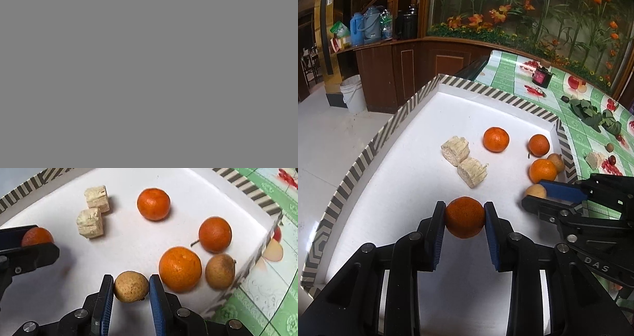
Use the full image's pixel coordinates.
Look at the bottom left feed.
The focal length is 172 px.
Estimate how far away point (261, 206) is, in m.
0.144
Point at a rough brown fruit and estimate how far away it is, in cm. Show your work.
Position in the image: (131, 286)
Edge pixels: (131, 270), (131, 302)
Size in pixels = 302 - 270 = 32 px
Real size: about 2.2 cm
Distance from the camera = focal length * real size / size in pixels = 172 * 2.2 / 32 = 11.8 cm
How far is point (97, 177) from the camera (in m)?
0.217
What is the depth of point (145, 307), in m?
0.124
